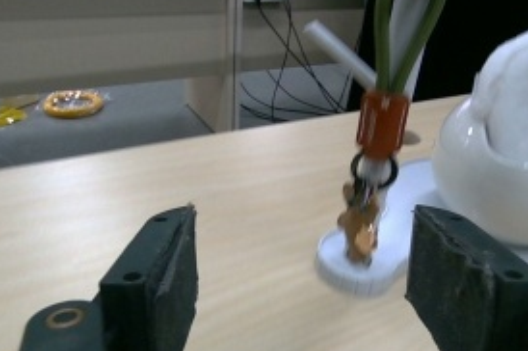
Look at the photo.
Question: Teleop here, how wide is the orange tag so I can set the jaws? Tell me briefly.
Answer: To fit around the orange tag, the fingers should spread 2.5 centimeters.

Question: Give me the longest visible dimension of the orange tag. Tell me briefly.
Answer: The longest visible dimension of the orange tag is 3.7 centimeters.

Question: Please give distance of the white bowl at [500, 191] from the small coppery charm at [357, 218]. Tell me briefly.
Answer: From the white bowl at [500, 191] to the small coppery charm at [357, 218] it is 10.0 centimeters.

